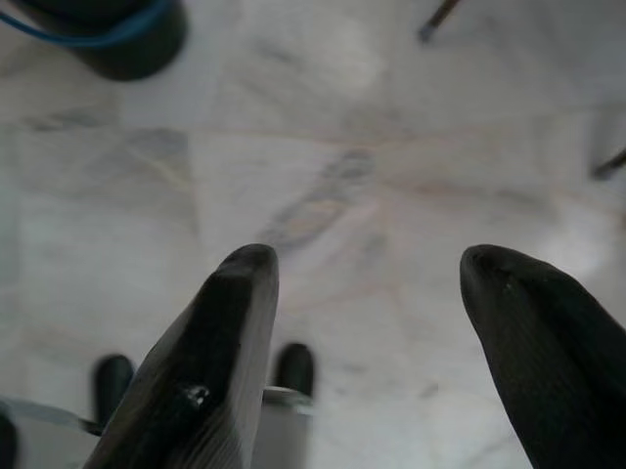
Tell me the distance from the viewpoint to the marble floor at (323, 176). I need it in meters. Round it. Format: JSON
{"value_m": 0.70}
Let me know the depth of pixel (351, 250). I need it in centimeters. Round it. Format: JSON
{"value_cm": 68}
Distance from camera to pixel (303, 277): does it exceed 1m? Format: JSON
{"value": false}
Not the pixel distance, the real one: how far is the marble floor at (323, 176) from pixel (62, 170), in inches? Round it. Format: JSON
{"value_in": 20}
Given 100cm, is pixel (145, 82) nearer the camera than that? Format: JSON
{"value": true}
